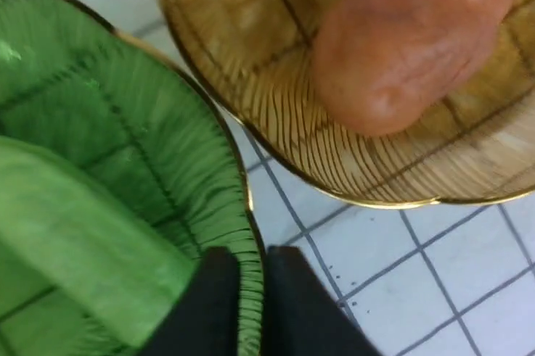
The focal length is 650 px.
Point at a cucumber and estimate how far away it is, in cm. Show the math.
Location: (45, 208)
Opposite edges: (22, 258), (90, 177)
Size in the image = √((90 - 22)² + (258 - 177)²) = 106 px
True size ≈ 4.1 cm
Distance from the camera = focal length × true size / size in the image = 650 × 4.1 / 106 = 25.1 cm
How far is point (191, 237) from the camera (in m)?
0.307
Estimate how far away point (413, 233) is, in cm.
34.1
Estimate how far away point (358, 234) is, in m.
0.335
